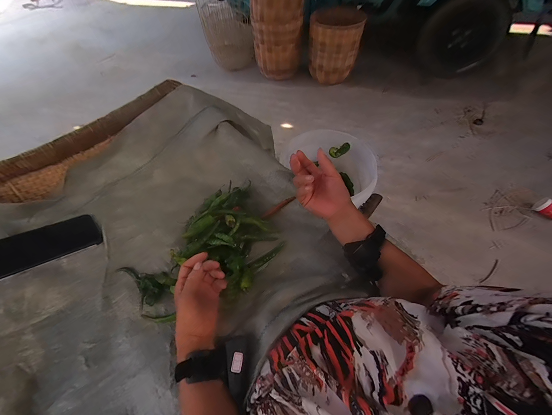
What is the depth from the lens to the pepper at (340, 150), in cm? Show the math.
Edge pixels: (329, 154), (350, 146)
Actual size across the view: about 5.7 cm
Size in pixels = sqrt((350 - 329)^2 + (154 - 146)^2) = 22 px
Focal length: about 230 px
Depth = focal length * actual size / size in pixels = 230 * 5.7 / 22 = 59.6 cm
